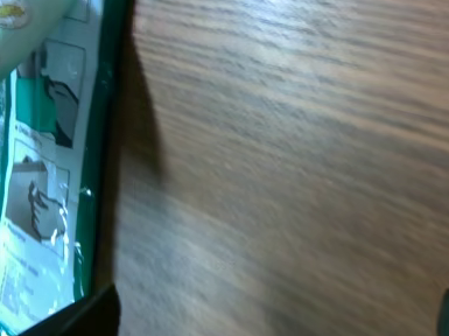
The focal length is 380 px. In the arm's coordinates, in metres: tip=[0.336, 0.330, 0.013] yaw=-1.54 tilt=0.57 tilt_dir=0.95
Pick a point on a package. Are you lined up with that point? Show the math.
Package: at (11, 211)
Spot straight below the gripper: (313, 275)
Gap right in the picture ≈ -0.147 m
Gap up in the picture ≈ 0.007 m
Picture right, in the arm's axes = (cos(yaw), sin(yaw)) = (cos(-1.54), sin(-1.54)) = (0.031, -1.000)
Picture up, in the arm's axes = (-sin(yaw), cos(yaw)) = (1.000, 0.031)
Move = gap right × picture right + gap up × picture up = -0.147 × (0.031, -1.000) + 0.007 × (1.000, 0.031) = (0.002, 0.147) m
Goal = tip + move = (0.336, 0.330) + (0.002, 0.147) = (0.338, 0.477) m
Length of the move = √(0.002² + 0.147²) = 0.147 m
Lined up (within 0.02 m)? 0.147 ≥ 0.02, so no
